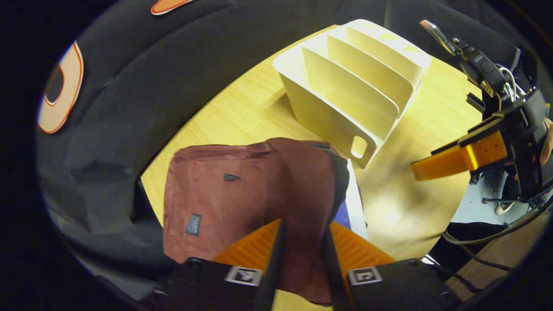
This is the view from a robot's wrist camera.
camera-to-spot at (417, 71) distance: 0.265 metres
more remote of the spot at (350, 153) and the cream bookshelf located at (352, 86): The spot at (350, 153)
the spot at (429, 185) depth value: 0.279 metres
